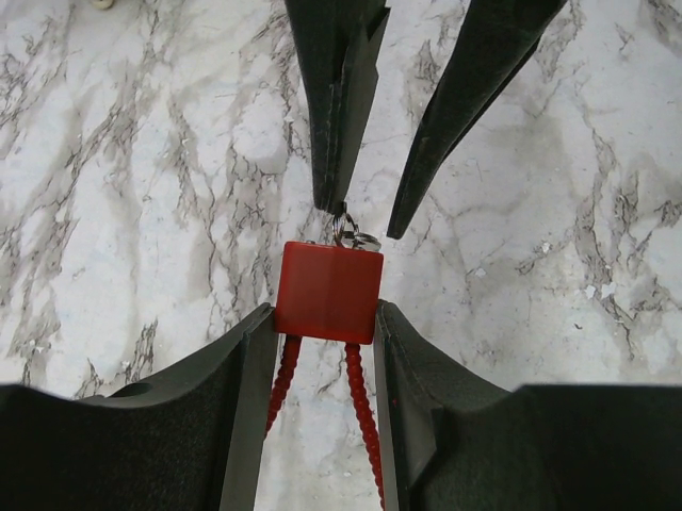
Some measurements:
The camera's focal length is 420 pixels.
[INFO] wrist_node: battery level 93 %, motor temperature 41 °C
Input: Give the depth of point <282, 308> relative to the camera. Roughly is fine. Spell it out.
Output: thirteen centimetres
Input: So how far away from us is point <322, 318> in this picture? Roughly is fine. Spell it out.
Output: thirteen centimetres
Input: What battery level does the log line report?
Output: The log line reports a battery level of 93%.
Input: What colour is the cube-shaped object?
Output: Bright red
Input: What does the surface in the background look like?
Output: It is a pale, marble-patterned surface with grey veins.
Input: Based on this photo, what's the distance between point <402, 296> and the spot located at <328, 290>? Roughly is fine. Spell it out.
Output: fifteen centimetres
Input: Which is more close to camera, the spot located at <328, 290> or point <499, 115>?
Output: the spot located at <328, 290>
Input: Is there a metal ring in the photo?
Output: Yes, there is a metal ring in view.
